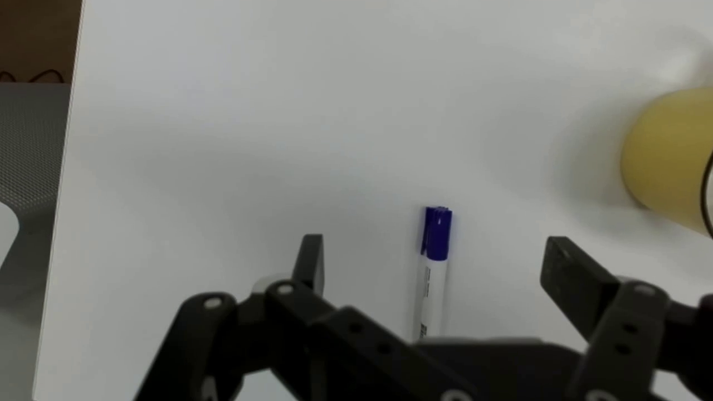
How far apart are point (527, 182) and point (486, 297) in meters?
0.092

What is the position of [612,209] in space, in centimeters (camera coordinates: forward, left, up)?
(28.9, -18.0, -0.4)

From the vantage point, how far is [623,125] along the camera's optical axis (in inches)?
10.83

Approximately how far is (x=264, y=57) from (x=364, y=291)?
0.186 metres

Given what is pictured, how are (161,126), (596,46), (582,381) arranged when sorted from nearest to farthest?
(582,381), (596,46), (161,126)

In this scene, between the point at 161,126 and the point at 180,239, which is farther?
the point at 180,239

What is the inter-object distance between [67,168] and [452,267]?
0.991 ft

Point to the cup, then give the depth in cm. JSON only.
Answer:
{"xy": [666, 158], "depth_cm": 23.0}

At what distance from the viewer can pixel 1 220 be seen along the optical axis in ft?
1.877

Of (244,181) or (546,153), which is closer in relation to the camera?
(546,153)

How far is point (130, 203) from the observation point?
0.316 m

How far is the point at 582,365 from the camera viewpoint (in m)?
0.078

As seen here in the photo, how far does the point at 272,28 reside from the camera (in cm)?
27.5

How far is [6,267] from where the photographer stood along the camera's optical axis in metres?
0.606

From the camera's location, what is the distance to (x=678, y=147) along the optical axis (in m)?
0.220

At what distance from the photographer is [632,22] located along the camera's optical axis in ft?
0.849

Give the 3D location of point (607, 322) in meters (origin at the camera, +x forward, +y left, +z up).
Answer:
(0.094, -0.057, -0.028)

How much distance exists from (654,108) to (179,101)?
319mm
